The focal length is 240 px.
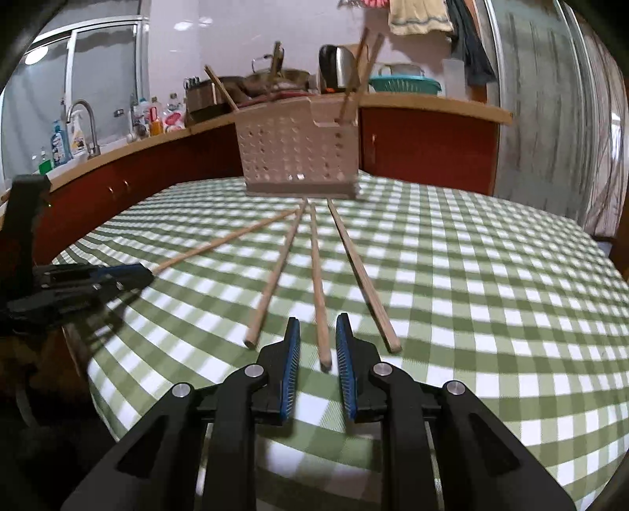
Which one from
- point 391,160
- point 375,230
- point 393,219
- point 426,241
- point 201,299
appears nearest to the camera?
point 201,299

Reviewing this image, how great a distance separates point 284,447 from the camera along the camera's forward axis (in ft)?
0.264

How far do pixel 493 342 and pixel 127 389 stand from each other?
0.222 m

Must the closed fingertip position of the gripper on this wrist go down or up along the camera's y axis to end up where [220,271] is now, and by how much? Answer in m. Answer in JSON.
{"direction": "up", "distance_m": 0.032}

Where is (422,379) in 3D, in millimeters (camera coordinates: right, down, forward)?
(52, 56, 101)

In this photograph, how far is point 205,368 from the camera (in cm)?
11.6

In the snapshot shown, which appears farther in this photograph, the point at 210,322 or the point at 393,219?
the point at 393,219

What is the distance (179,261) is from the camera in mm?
215

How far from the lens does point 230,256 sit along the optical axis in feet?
0.705

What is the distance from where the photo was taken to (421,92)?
64.8cm

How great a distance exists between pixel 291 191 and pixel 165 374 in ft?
0.956

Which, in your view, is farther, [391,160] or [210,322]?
[391,160]

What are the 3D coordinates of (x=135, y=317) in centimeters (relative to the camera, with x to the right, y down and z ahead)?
(-14.5, 4.2, 15.0)

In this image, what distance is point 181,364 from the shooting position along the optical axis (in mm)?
117

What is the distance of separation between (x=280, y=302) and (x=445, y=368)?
0.109 meters

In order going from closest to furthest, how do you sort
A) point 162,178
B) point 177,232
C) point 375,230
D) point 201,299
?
1. point 201,299
2. point 375,230
3. point 177,232
4. point 162,178

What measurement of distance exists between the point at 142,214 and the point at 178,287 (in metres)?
0.342

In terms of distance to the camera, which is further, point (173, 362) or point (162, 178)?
point (162, 178)

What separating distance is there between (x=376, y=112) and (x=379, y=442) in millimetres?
661

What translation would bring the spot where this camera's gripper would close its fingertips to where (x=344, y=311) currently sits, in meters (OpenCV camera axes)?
(0.016, -0.008, 0.018)

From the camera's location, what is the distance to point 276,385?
73 millimetres

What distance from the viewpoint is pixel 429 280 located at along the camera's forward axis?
166mm

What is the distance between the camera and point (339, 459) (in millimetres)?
75

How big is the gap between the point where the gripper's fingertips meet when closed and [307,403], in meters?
0.041

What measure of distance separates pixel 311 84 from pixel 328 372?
133.0 centimetres

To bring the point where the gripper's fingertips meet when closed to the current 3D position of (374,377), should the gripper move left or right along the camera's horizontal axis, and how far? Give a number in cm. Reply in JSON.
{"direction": "right", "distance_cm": 1.8}

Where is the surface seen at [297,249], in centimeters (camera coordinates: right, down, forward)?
(-1.7, -1.4, 21.7)
